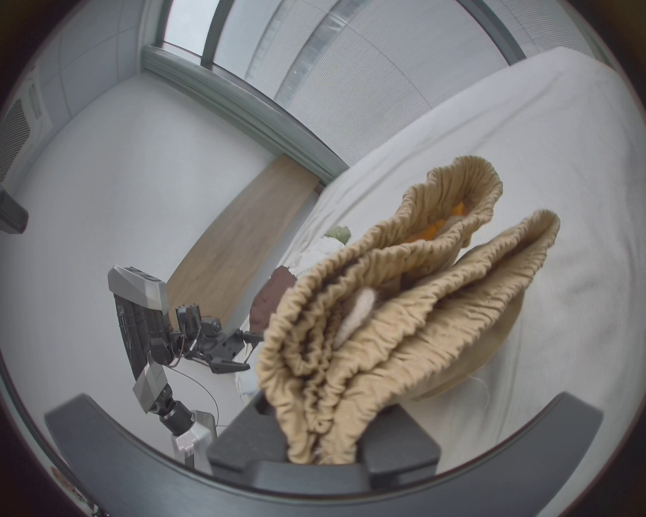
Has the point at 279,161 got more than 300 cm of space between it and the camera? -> No.
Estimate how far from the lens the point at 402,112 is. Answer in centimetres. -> 81.1 cm.
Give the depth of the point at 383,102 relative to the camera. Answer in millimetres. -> 814 mm.
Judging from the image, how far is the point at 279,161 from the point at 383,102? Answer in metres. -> 0.858 m.
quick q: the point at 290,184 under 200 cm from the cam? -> Yes.
